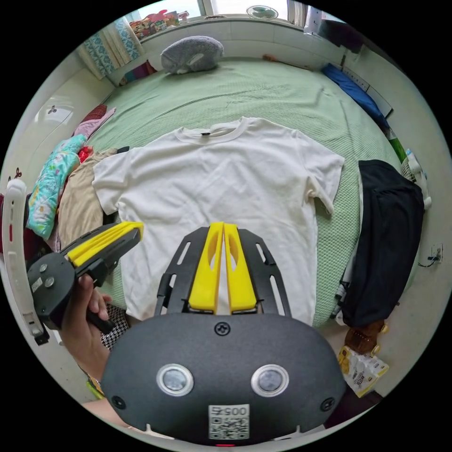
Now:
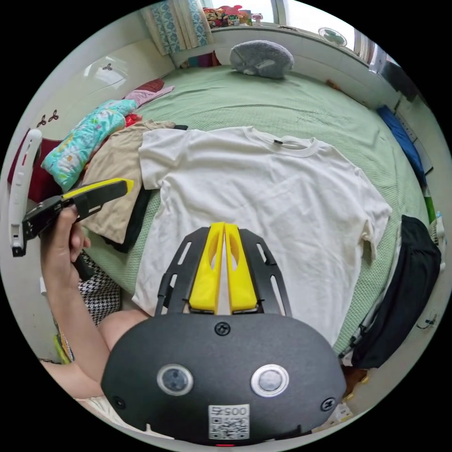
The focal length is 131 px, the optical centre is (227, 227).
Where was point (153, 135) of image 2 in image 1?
[101, 166]
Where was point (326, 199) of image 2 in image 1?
[260, 171]
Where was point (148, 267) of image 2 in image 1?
[128, 280]
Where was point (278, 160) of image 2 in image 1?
[208, 150]
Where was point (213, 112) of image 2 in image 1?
[149, 125]
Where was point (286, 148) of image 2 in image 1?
[215, 136]
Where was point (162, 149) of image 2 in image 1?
[110, 175]
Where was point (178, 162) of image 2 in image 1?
[127, 182]
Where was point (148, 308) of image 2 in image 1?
[140, 315]
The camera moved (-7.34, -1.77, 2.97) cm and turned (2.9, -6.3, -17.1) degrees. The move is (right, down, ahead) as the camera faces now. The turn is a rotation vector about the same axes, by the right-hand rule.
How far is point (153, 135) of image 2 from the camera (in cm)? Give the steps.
Same point in image 1: (101, 166)
Lens distortion: too large to triangulate
Depth ≈ 25.7 cm
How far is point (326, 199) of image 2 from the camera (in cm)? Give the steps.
Same point in image 1: (260, 171)
Lens distortion: too large to triangulate
Depth ≈ 21.3 cm
